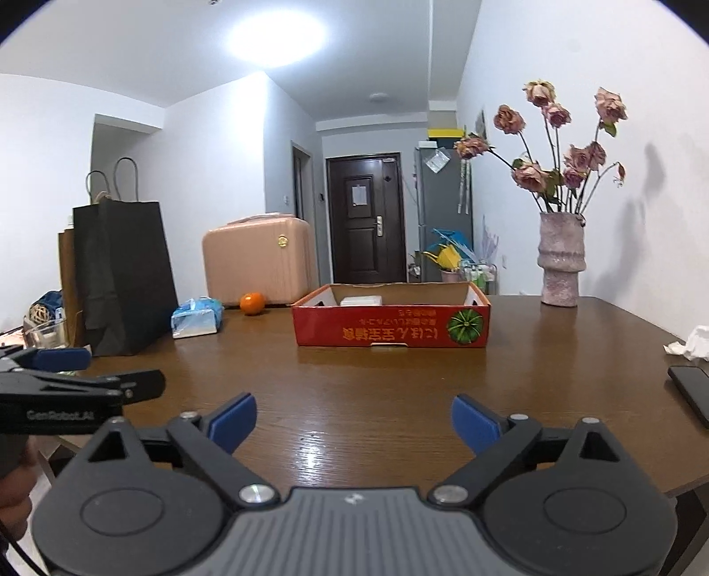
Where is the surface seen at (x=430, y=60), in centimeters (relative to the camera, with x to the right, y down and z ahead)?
(68.9, -242.0, 230.0)

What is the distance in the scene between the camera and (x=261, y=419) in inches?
13.38

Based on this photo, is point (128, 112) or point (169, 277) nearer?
point (169, 277)

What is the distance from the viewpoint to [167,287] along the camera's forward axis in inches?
28.35

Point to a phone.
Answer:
(694, 395)

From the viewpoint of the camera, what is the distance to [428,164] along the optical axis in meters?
3.016

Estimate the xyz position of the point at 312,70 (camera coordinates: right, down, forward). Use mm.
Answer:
(-453, -2614, 2689)

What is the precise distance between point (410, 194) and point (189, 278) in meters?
3.347

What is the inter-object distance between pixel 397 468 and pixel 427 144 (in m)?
3.380

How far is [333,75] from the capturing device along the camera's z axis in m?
2.864

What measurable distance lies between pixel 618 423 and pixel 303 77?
3.883 metres

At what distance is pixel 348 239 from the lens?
5081 mm

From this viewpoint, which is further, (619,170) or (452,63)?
(452,63)

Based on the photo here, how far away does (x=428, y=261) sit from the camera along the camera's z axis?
3340 mm

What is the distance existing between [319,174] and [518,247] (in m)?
3.693

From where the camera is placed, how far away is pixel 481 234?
269.1 centimetres

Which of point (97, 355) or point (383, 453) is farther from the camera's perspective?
point (97, 355)

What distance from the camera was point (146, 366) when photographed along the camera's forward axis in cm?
49.6
